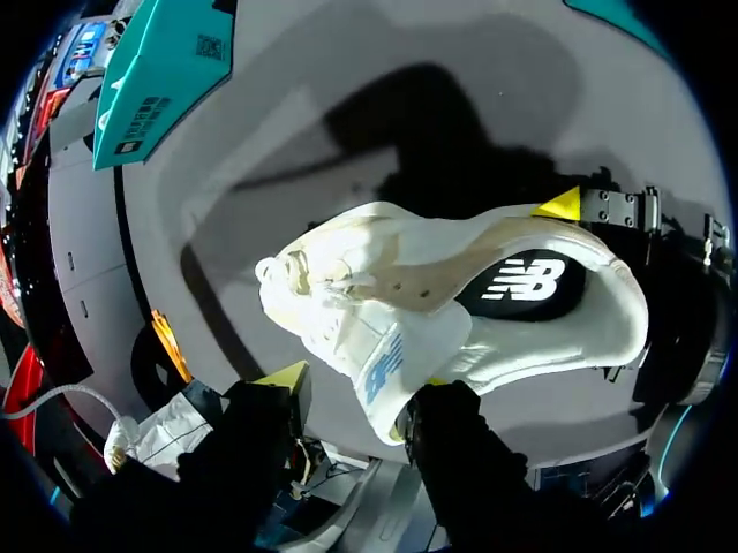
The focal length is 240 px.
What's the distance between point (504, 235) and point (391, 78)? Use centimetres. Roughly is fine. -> 16 cm
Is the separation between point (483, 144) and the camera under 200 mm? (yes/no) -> Yes
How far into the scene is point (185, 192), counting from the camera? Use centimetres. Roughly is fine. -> 30 cm
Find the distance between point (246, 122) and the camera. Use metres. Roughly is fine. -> 0.22 m
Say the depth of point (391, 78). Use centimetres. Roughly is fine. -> 15 cm
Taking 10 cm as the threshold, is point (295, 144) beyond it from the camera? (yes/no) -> Yes
